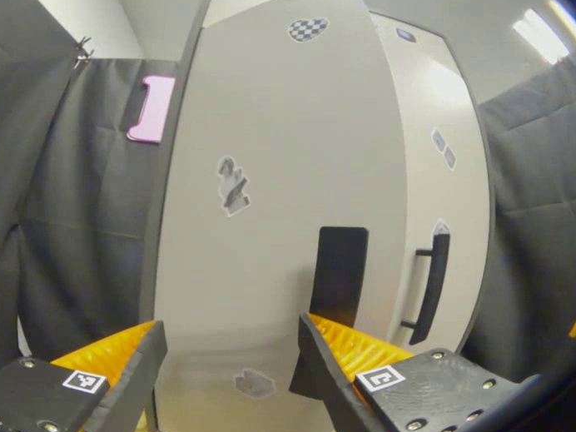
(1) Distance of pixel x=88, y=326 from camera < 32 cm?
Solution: No
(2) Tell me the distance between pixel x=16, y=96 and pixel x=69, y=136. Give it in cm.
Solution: ~28.8 cm
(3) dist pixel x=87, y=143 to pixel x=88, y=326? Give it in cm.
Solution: ~74.9 cm
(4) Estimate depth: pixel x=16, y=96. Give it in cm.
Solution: ~43.1 cm
